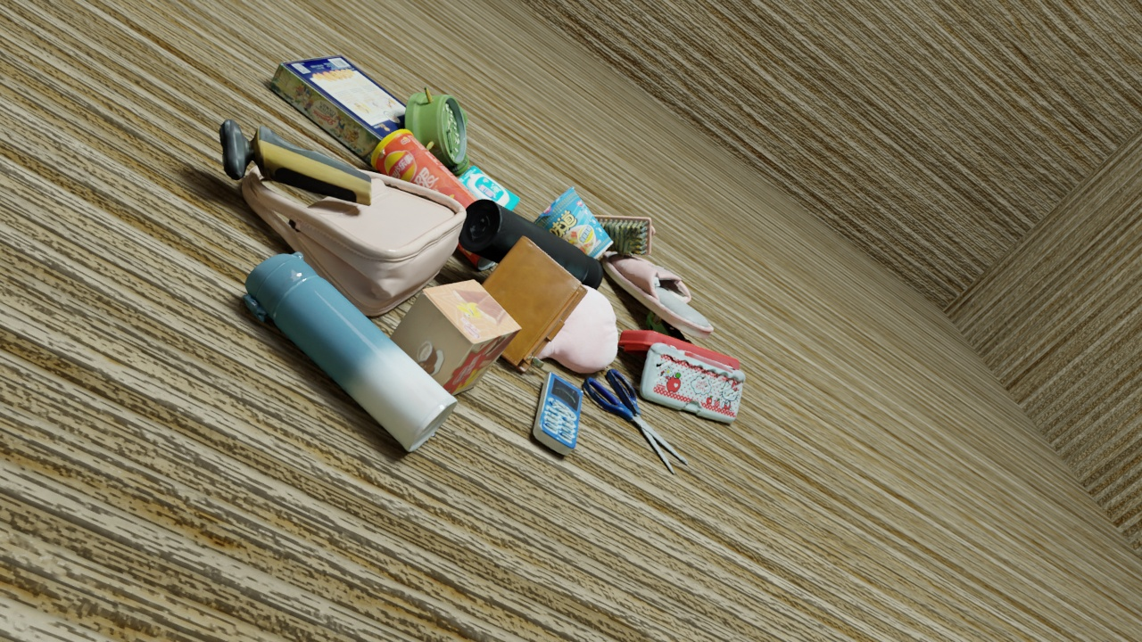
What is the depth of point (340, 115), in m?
1.18
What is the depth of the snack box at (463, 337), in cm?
83.6
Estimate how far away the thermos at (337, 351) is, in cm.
75.2
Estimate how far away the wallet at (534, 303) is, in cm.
97.1
